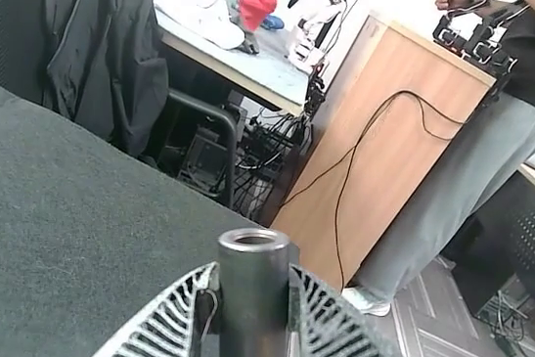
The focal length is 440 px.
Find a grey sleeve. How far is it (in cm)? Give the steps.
Position in the image: (253, 312)
Opposite edges: (219, 299), (288, 303)
Size in the image = sqrt((288 - 219)^2 + (303 - 299)^2) = 69 px
Real size ≈ 2.0 cm
Depth = focal length * real size / size in the image = 440 * 2.0 / 69 = 12.8 cm
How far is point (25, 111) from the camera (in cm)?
38.3
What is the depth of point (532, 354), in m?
2.131
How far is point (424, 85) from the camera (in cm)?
134.8
